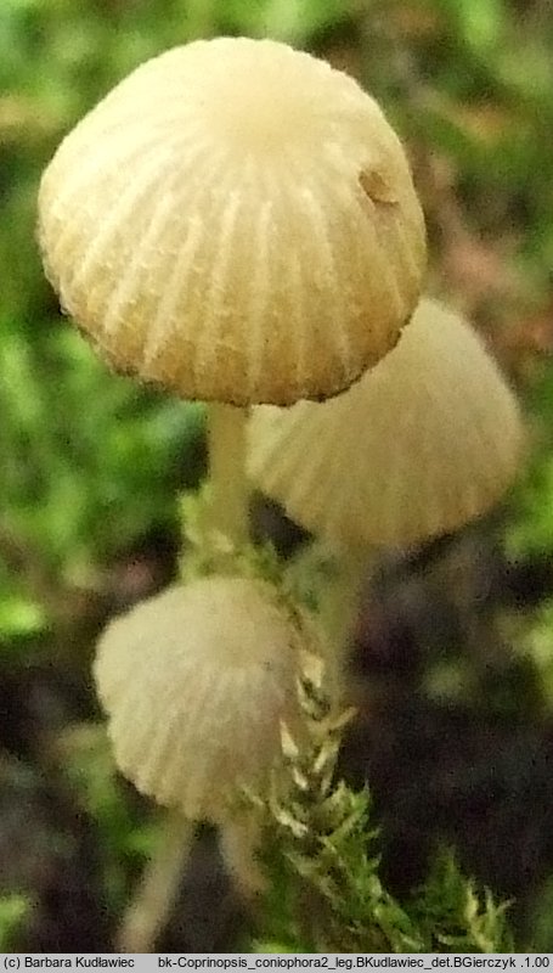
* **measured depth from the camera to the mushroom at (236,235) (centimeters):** 4.8
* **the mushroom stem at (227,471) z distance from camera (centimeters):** 6.0
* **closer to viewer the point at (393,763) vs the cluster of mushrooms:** cluster of mushrooms
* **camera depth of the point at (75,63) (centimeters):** 7.4
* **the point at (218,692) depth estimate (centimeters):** 5.5
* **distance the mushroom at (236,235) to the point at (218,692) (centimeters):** 1.4
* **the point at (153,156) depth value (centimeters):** 4.8
